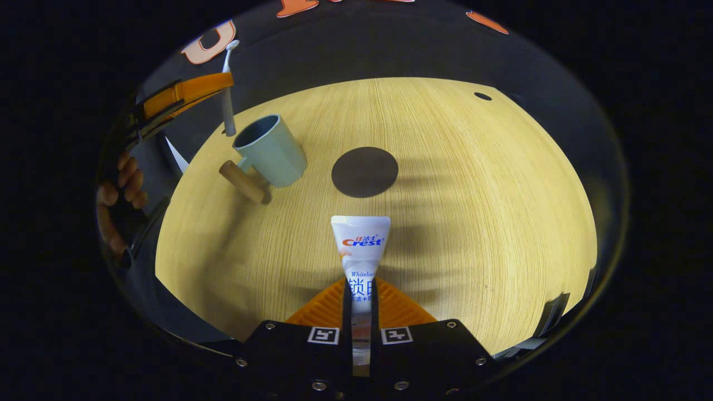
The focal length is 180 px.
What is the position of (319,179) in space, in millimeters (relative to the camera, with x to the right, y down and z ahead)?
(-46, -60, 240)

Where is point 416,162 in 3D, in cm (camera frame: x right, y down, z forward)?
(8.4, -8.3, 22.2)

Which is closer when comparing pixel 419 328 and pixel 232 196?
pixel 419 328

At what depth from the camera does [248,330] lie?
0.170 metres

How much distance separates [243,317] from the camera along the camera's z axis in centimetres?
17.9

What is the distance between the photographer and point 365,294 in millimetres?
127

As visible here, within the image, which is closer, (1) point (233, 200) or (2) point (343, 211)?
(2) point (343, 211)

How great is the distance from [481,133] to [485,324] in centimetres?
32.2

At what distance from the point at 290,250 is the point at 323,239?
1.74 inches

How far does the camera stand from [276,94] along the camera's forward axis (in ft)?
1.543

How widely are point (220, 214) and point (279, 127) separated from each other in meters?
0.207

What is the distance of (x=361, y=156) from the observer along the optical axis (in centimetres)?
24.4

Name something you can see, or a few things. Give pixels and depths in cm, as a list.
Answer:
- light wooden desktop [473,184]: 19.3 cm

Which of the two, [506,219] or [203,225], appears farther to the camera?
[203,225]

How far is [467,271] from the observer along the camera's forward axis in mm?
155

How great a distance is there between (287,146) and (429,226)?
203 millimetres

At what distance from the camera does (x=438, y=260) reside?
0.548 ft

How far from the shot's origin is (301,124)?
0.325 metres
